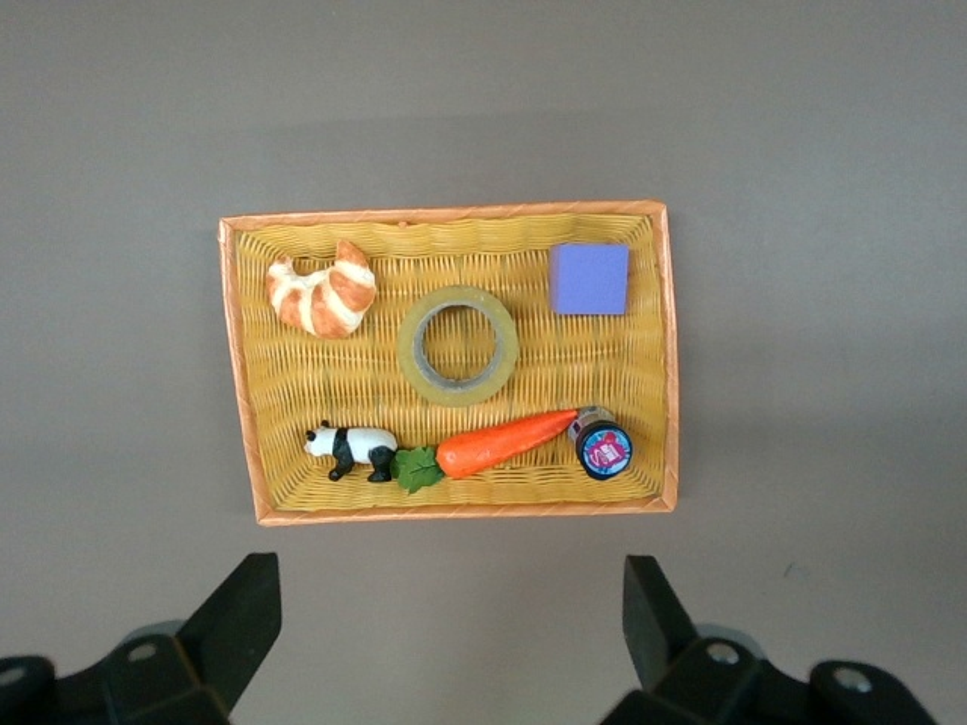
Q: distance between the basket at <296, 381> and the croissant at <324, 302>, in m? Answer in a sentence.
The 3D distance between the basket at <296, 381> and the croissant at <324, 302> comes to 0.101 metres.
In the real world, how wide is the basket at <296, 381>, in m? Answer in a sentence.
The basket at <296, 381> is approximately 0.280 metres in width.
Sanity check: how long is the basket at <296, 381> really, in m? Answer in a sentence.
The longest side of the basket at <296, 381> is approximately 0.397 metres.
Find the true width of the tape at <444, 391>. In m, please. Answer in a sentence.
The physical width of the tape at <444, 391> comes out to 0.110 metres.
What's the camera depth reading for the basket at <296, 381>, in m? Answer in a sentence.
The depth of the basket at <296, 381> is 0.584 metres.
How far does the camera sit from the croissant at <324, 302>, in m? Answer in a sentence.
Looking through the camera, the croissant at <324, 302> is about 0.528 metres away.
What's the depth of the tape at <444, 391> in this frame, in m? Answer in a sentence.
The scene depth at the tape at <444, 391> is 0.540 metres.
